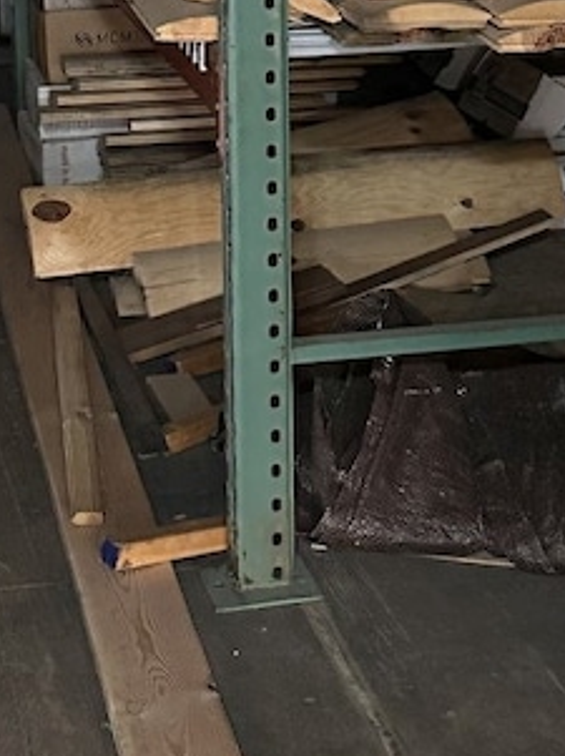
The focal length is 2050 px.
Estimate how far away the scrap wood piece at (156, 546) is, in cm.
402.3
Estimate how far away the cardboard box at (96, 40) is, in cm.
599.2
